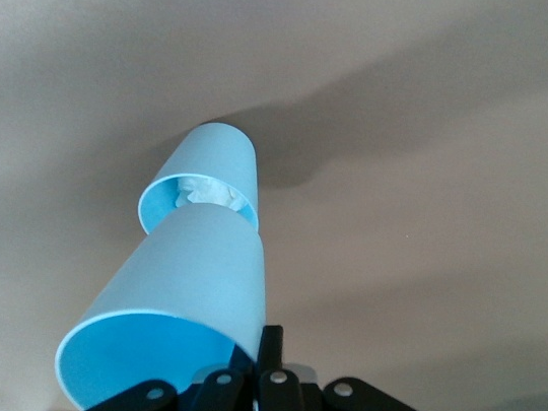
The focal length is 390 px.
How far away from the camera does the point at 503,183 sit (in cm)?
31.7

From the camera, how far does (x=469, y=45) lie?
24.9 cm

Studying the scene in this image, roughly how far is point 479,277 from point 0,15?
0.456m

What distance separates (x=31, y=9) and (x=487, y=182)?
13.99 inches

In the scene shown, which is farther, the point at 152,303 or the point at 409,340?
the point at 409,340

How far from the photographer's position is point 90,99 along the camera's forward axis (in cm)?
29.4

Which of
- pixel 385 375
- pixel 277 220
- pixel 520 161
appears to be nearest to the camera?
pixel 520 161

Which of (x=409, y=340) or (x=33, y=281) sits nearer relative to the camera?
(x=33, y=281)

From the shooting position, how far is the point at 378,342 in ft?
1.587

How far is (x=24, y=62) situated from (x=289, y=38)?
187 millimetres

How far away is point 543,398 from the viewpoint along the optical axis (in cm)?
55.1

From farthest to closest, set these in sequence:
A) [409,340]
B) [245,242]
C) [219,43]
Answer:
[409,340]
[219,43]
[245,242]

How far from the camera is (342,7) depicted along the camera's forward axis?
0.241 meters

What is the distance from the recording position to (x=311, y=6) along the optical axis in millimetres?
242

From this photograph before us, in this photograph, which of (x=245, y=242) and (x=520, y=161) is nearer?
(x=245, y=242)

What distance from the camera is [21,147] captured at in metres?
0.326

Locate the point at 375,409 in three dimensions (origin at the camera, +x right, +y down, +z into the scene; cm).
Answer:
(2.6, 5.2, 10.0)

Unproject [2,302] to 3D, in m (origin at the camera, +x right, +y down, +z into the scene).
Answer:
(-0.319, 0.115, 0.470)

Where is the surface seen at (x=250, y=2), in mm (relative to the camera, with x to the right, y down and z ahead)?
(-15, -127, 244)

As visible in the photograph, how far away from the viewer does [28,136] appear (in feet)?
1.045

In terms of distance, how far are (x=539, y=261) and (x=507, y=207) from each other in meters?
0.085

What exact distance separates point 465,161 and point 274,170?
15.4 cm

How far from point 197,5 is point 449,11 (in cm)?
15.8
